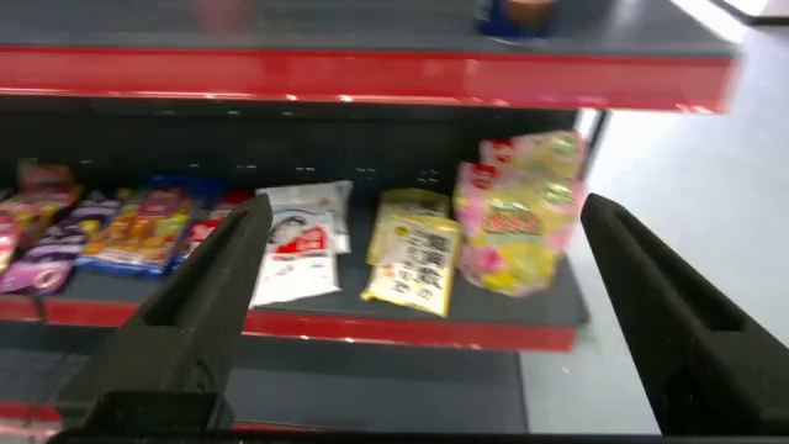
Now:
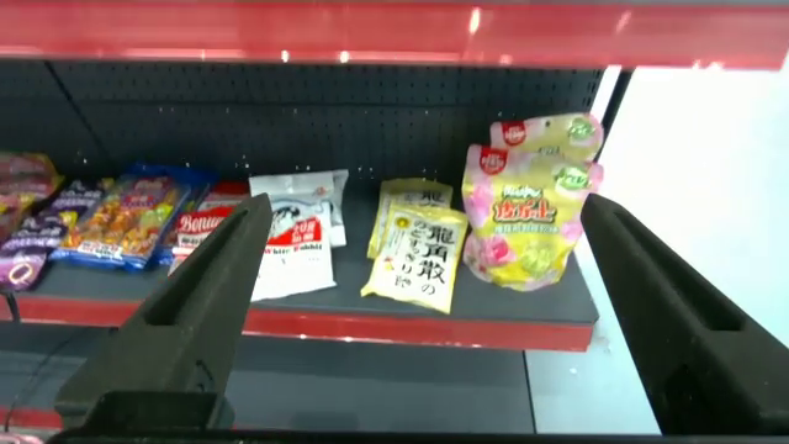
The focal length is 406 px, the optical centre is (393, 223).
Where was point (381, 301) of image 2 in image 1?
[381, 305]
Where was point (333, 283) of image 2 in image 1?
[338, 288]
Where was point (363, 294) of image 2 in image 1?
[363, 298]
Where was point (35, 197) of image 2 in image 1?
[57, 207]
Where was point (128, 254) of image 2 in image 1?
[146, 261]
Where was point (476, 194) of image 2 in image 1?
[468, 206]
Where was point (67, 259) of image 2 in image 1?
[89, 265]
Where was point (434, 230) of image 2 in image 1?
[431, 238]
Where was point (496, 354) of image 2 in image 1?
[491, 356]
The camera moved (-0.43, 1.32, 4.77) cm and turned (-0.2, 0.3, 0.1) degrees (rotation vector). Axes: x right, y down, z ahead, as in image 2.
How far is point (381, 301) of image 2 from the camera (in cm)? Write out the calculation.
Same point in image 1: (381, 305)
Lens distortion: small
Corrected for the turn = (381, 305) rotated by (0.2, -0.3, -0.1) degrees = (379, 304)
Disparity in y = 304 - 301 = 3 px, too small to triangulate
Depth ~ 59.9 cm
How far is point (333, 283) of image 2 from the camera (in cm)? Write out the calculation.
Same point in image 1: (338, 288)
Lens distortion: small
Corrected for the turn = (338, 288) rotated by (0.2, -0.3, -0.1) degrees = (336, 287)
Disparity in y = 287 - 283 = 4 px, too small to triangulate
Depth ~ 62.0 cm
